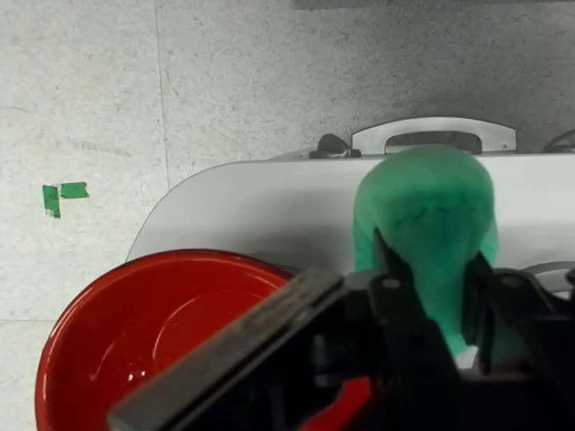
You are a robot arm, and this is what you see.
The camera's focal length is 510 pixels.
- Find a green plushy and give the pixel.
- [423, 199]
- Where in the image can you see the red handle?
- not in view
